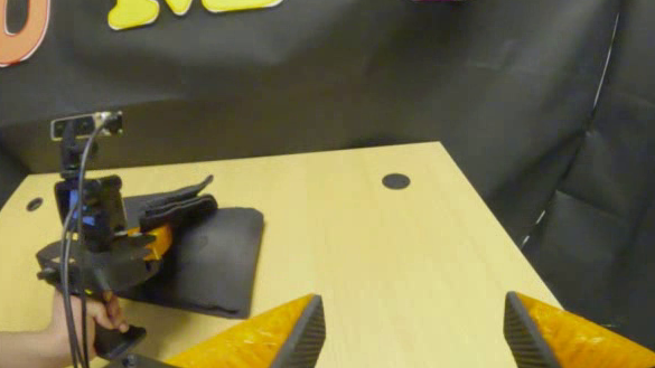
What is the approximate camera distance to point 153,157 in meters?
0.77

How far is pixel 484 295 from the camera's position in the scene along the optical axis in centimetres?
43.3

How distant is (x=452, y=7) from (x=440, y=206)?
444 mm

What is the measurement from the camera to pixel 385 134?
779mm

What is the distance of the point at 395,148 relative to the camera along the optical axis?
0.79m

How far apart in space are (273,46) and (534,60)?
1.866 feet

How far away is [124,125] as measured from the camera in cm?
69.8

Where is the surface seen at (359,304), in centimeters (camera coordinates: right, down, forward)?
(3.5, 18.1, 44.9)

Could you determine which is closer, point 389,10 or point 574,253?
point 389,10

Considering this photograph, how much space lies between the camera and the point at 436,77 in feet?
2.27

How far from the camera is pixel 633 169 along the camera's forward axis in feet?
2.10

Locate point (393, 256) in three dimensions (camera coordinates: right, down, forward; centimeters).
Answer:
(9.4, 12.4, 51.8)

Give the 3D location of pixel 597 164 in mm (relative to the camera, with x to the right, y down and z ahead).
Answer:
(692, -44, 737)

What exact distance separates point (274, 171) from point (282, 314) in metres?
0.62

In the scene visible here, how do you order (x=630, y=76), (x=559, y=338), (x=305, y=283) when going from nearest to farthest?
(x=559, y=338) < (x=305, y=283) < (x=630, y=76)

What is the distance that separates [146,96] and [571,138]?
3.333ft

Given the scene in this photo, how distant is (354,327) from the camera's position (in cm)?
41.8

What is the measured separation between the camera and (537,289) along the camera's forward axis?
42.5 centimetres

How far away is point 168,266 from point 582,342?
1.769 ft

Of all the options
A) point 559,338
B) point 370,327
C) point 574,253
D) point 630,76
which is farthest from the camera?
point 574,253

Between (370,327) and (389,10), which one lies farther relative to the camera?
(389,10)

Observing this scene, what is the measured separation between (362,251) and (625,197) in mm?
709

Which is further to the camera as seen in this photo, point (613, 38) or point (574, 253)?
point (574, 253)
